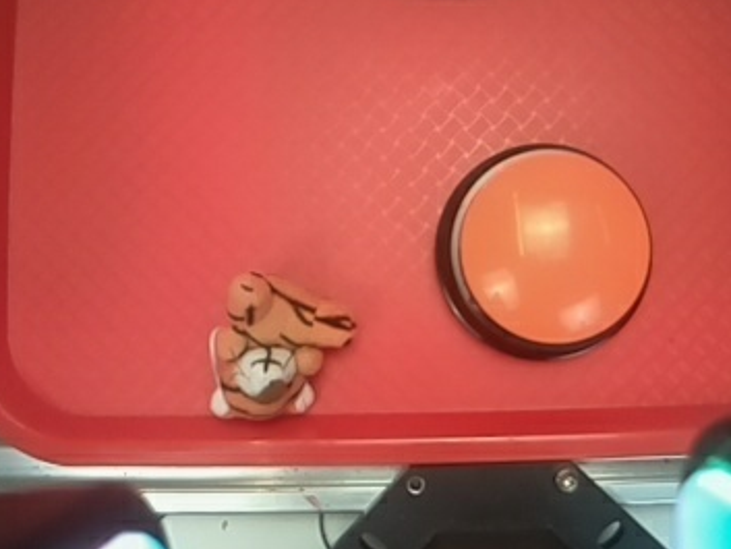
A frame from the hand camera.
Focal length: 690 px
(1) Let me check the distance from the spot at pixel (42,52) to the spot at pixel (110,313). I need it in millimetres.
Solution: 120
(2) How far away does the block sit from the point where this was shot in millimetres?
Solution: Not visible.
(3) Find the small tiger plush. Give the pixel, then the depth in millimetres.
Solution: (276,347), 271 mm
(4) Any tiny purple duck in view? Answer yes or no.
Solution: No.
